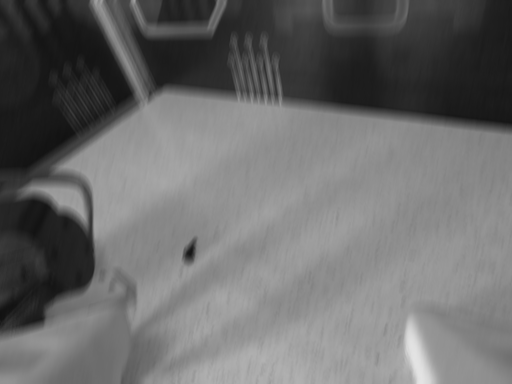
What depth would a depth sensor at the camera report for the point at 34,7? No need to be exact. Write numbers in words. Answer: seventy-one centimetres
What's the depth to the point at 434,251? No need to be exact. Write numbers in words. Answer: thirty-eight centimetres
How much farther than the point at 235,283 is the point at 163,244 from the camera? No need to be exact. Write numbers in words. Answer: seven centimetres
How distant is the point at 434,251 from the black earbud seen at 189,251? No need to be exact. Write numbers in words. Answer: thirty centimetres
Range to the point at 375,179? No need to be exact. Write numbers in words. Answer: forty-nine centimetres
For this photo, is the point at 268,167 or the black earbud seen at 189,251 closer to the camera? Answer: the black earbud seen at 189,251
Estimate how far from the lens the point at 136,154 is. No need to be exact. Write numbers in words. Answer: sixty-nine centimetres
